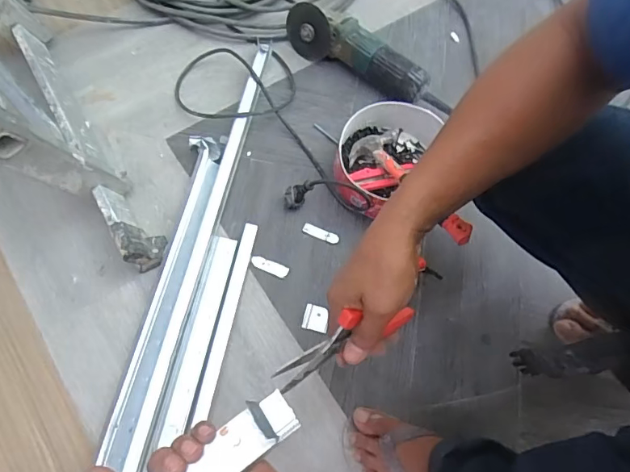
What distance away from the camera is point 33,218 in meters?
0.68

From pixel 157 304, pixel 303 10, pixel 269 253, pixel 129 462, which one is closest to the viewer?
pixel 129 462

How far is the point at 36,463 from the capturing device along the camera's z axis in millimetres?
573

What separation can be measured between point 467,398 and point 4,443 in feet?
2.07

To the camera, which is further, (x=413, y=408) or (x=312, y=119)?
(x=312, y=119)

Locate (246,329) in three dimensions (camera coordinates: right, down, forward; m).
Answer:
(-0.101, 0.137, 0.664)

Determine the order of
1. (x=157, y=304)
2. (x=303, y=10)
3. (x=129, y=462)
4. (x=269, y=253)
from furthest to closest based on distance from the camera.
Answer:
1. (x=303, y=10)
2. (x=269, y=253)
3. (x=157, y=304)
4. (x=129, y=462)

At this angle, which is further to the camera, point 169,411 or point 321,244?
point 321,244

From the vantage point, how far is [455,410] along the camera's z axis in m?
0.65

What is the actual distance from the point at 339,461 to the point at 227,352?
0.690 ft

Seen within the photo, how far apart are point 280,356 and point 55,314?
1.102 ft

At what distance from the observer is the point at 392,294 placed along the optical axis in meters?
0.39

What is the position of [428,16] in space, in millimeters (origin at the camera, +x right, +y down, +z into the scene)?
(221, -433, 921)

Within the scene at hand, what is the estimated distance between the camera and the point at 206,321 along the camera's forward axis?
0.64 m

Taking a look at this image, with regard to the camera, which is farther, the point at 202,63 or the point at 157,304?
the point at 202,63

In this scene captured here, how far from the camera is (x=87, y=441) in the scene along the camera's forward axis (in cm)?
58.7

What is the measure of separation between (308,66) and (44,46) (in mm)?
460

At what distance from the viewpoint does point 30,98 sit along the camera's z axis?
0.63m

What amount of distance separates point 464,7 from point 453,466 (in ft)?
2.70

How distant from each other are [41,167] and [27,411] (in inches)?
13.04

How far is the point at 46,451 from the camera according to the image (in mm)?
579

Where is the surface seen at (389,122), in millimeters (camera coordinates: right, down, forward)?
(124, -191, 780)

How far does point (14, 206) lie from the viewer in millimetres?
683
